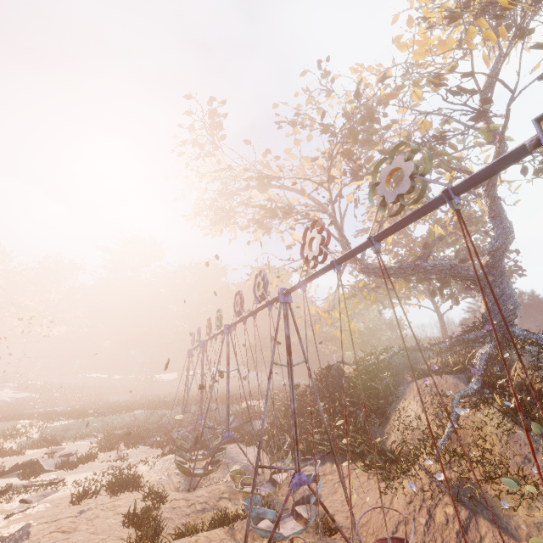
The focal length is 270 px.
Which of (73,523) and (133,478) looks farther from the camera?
(133,478)

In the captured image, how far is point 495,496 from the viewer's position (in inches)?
271

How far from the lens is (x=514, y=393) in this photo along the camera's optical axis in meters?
2.89

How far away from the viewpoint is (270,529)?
6824 mm

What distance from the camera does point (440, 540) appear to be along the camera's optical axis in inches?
264

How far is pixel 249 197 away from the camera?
26.7 m

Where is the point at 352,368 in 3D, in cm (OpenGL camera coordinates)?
(470, -564, -1576)

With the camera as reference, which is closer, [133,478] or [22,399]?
[133,478]

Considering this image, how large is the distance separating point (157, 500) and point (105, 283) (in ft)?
216

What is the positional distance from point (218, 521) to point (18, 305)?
231 ft

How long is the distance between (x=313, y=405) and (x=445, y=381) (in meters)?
6.97

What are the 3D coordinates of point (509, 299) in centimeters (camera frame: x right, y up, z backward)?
(1374, -159, -1567)

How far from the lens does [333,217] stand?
19219 millimetres

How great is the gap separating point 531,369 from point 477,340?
4542 mm

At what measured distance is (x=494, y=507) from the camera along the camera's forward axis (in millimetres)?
6738

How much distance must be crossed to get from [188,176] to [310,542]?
76.5ft

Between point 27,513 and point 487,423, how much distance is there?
15753mm

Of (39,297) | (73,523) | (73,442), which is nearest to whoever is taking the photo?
(73,523)

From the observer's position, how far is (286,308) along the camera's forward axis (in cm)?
764

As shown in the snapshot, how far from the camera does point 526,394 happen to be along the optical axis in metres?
9.80

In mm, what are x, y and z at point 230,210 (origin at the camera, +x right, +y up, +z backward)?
(-4059, 5984, -26781)

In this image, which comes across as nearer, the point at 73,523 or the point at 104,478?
the point at 73,523

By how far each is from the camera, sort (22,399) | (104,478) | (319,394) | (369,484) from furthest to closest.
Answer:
(22,399), (319,394), (104,478), (369,484)
